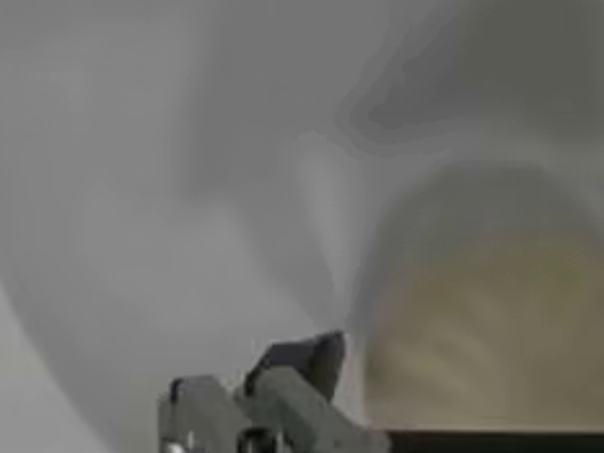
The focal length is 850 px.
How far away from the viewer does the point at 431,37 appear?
22.9cm

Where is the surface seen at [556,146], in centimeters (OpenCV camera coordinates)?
(7.2, -2.2, 23.1)

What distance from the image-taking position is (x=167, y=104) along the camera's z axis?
0.775ft

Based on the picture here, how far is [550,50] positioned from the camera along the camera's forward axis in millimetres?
226

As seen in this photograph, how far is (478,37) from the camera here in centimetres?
22.8

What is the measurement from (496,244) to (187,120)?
0.092m

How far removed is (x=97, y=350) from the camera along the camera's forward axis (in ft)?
0.819

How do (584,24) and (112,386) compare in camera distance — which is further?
(112,386)

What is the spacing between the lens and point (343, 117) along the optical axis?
0.772 ft

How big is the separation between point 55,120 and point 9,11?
0.096 ft

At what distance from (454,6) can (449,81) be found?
2.1 cm

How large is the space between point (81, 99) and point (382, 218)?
8.5 cm

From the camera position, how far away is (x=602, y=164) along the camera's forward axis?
0.231m

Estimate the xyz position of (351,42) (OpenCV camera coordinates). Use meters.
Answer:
(0.014, -0.050, 0.231)

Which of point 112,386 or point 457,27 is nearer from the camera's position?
point 457,27

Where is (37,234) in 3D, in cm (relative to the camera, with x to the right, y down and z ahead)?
(-6.7, 0.1, 24.0)

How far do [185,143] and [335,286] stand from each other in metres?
0.057

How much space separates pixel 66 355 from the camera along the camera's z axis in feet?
0.819

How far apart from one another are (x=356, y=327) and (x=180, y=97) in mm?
80

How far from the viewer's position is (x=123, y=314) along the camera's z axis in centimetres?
24.7
